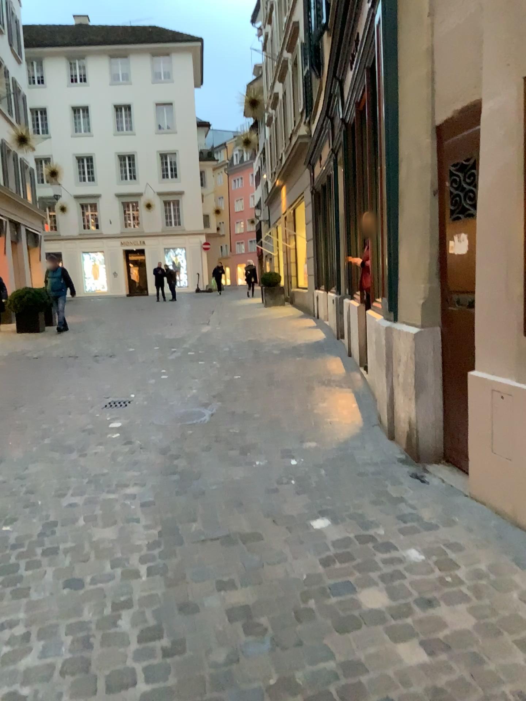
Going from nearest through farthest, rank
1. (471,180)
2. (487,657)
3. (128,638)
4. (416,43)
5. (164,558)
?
1. (487,657)
2. (128,638)
3. (164,558)
4. (471,180)
5. (416,43)

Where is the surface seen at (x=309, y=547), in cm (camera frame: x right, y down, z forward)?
(21, 91, 258)

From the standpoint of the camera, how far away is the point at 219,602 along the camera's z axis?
2213mm

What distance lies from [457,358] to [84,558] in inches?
84.2

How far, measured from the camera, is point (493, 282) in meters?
2.61

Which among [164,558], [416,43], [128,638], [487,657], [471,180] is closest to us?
[487,657]

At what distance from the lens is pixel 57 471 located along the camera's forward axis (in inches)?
155

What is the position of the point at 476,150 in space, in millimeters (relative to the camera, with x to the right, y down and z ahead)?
(1060, -948, 2875)

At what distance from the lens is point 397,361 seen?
3828mm

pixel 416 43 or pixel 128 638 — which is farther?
pixel 416 43

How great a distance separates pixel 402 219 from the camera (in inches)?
144

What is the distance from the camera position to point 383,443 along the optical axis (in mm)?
4012

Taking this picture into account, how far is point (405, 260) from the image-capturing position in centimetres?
370

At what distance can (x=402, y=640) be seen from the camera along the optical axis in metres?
1.90

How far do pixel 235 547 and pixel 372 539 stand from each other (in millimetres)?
615

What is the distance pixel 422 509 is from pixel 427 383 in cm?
84

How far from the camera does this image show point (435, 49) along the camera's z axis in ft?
10.3

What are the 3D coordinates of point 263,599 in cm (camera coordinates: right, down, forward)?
(0, 97, 220)

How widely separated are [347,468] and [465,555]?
4.00ft

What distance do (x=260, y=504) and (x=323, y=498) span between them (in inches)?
13.3

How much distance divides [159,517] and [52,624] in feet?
3.06

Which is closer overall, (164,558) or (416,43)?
(164,558)
